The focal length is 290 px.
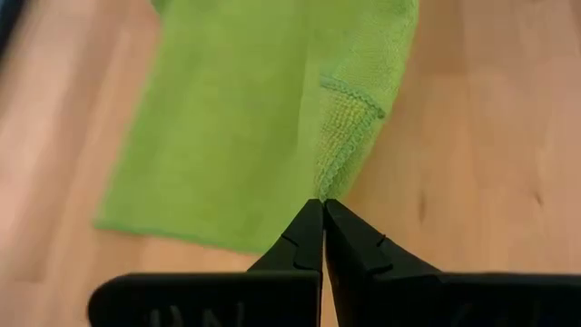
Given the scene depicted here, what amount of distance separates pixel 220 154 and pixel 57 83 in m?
0.224

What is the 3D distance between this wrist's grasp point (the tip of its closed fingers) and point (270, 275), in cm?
7.5

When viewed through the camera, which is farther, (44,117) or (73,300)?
(44,117)

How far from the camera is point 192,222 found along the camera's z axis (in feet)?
0.866

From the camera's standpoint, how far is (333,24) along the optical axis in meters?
0.304

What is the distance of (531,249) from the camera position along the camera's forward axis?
0.733 feet

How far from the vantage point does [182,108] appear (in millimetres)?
301

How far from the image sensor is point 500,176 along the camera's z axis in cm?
24.2

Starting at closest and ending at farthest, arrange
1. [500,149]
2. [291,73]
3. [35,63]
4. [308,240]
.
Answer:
[308,240] → [500,149] → [291,73] → [35,63]

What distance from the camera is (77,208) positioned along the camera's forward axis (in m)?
0.283

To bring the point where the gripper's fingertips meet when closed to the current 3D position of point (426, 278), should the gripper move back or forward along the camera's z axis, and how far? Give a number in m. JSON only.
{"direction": "back", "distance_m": 0.072}

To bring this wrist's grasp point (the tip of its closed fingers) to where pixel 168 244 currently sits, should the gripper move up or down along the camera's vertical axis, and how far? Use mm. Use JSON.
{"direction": "down", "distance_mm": 51}

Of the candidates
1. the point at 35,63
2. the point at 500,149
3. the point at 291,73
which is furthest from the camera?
the point at 35,63

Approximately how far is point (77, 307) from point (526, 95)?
0.439 meters

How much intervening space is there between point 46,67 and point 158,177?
0.701 ft

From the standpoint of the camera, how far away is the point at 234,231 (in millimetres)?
257

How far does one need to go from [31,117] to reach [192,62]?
0.191 m

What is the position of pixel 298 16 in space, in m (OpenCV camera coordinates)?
(0.006, -0.162, 0.316)

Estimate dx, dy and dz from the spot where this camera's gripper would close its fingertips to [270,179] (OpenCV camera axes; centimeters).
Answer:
(-3.1, -0.8, 15.7)

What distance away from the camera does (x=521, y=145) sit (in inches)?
9.74

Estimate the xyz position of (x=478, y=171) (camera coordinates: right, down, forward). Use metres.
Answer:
(0.156, 0.004, 0.246)

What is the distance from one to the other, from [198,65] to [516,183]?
1.047 ft

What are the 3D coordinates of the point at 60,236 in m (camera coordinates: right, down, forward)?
(-0.222, 0.067, 0.277)

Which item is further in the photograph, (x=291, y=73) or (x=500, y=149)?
(x=291, y=73)

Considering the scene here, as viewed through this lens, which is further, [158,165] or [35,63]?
[35,63]

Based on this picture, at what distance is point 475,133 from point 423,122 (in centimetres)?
4.4

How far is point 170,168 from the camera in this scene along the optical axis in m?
0.282
